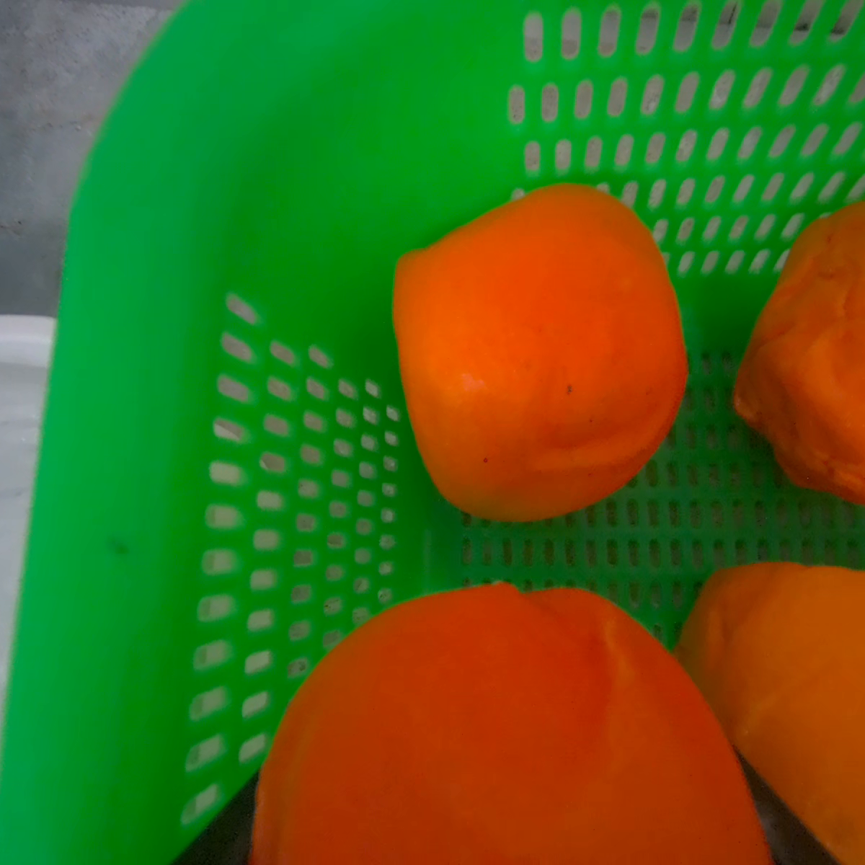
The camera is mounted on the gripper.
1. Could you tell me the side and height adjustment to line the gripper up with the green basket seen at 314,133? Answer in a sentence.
Jog 1.4 in left and 3.9 in up.
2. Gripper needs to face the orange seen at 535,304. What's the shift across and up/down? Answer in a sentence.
Move 0.3 in right and 2.8 in up to align with the orange seen at 535,304.
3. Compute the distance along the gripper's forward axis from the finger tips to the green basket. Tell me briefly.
Close to 1.8 in.
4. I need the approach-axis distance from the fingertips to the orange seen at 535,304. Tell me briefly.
1.4 in in the pointing direction.
